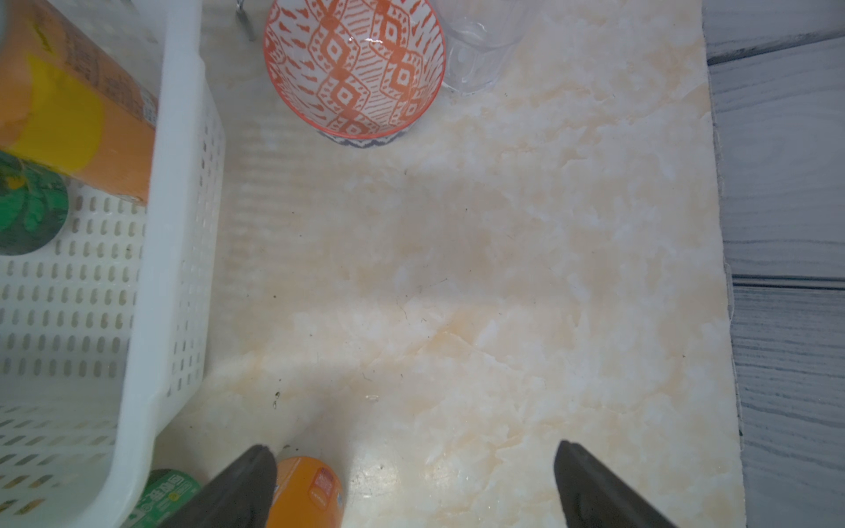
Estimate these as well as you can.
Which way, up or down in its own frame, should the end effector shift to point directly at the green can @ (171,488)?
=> Down
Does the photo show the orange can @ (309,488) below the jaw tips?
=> Yes
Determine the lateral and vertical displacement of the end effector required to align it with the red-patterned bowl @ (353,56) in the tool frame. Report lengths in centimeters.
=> 5.2 centimeters to the left, then 12.9 centimeters up
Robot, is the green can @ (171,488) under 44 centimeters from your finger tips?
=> Yes
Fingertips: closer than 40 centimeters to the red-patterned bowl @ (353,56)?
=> Yes
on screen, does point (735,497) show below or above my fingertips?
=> Below
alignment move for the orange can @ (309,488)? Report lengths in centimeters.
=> 6.8 centimeters to the left, then 10.3 centimeters down
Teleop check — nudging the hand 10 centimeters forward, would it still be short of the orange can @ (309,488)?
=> No
